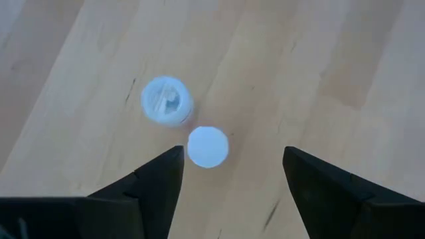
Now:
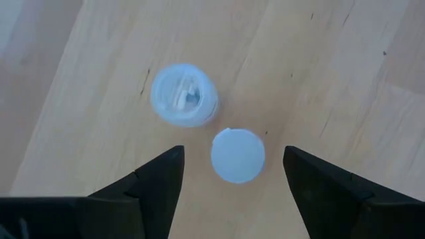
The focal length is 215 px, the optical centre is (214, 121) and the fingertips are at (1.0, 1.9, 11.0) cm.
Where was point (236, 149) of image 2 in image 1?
[207, 142]
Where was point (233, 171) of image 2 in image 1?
[204, 159]
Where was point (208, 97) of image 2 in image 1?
[185, 104]
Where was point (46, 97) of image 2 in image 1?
[36, 100]
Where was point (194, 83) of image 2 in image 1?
[173, 93]
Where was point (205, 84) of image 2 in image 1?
[184, 93]
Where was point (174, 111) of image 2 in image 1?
[156, 114]
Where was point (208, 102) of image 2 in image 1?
[185, 108]
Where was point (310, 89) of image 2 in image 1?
[266, 99]
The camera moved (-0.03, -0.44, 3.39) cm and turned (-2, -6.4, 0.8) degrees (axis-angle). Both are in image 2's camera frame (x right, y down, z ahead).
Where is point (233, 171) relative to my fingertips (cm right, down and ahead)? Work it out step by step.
Same point in image 1: (204, 159)
Lens distortion: small
Without the rotation = (204, 159) rotated by (2, 6.4, -0.8) degrees = (229, 151)
Disparity in y = 151 - 171 = -20 px
Pixels from centre = 151 - 121 = 30 px
Depth = (focal length · move down - pixels from centre · move ahead) / disparity = (215 · (-0.44) - 30 · 3.39) / (-20) = (-94.6 - 101.7) / (-20) = -196.3 / (-20) = 9.8 cm
Right of the camera = (x - centre x) · depth / focal length = (233 - 214) · 9.8 / 215 = 0.9 cm
Down from the camera = (y - centre y) · depth / focal length = (171 - 121) · 9.8 / 215 = 2.3 cm
From the fingertips = (right, down, depth) - fingertips = (0.9, 2.3, 9.8) - (1.0, 1.9, 11.0) = (-0.1, 0.4, -1.2) cm
Between the fingers? yes
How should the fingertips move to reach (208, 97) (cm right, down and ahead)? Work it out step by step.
Same point in image 1: (185, 104)
Lens distortion: small
Without the rotation = (185, 104) rotated by (2, 6.4, -0.8) degrees = (209, 97)
Disparity in x = 209 - 208 = 1 px, too small to triangulate
Depth ≈ 11.1 cm
Right of the camera = (x - centre x) · depth / focal length = (208 - 214) · 11.1 / 215 = -0.3 cm
Down from the camera = (y - centre y) · depth / focal length = (97 - 121) · 11.1 / 215 = -1.2 cm
From the fingertips = (right, down, depth) - fingertips = (-0.3, -1.2, 11.1) - (1.0, 1.9, 11.0) = (-1.3, -3.1, 0.1) cm
Between the fingers? no
